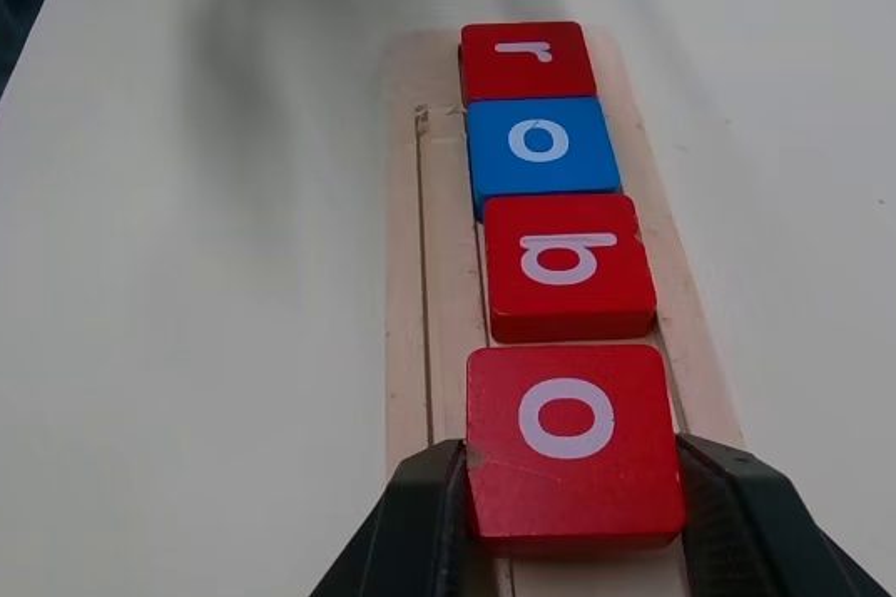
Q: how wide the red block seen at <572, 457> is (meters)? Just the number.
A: 0.029
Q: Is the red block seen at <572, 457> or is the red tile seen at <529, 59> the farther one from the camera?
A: red tile
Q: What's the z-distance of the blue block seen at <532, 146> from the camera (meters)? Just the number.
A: 0.146
